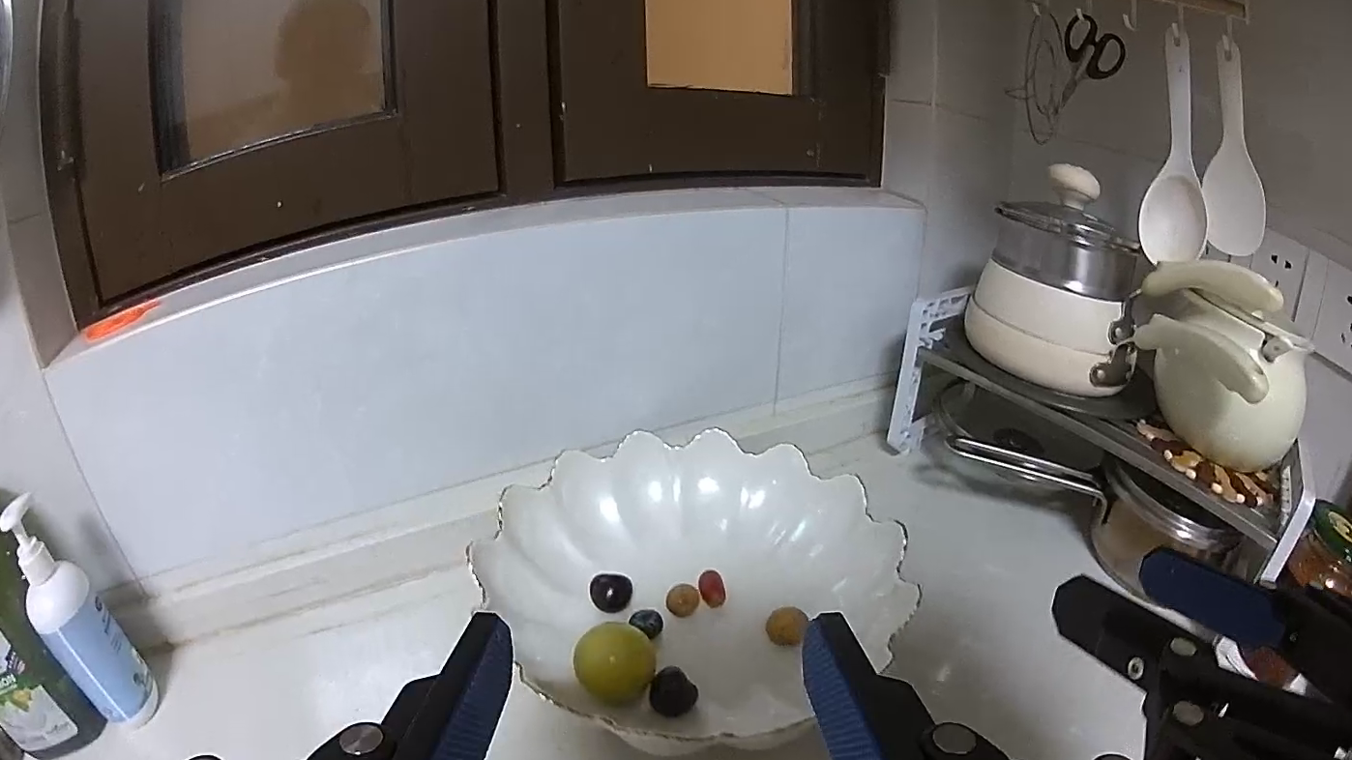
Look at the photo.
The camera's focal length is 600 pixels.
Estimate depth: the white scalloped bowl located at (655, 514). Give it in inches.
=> About 18.6 inches from the camera.
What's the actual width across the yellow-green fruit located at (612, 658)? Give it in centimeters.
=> 4.8 centimeters, roughly.
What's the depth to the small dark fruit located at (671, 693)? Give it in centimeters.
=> About 32.2 centimeters from the camera.
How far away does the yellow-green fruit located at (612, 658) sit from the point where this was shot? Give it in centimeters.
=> It's about 31.9 centimeters away.
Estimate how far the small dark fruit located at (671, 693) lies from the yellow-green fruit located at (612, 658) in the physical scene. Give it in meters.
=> My estimate is 0.040 meters.
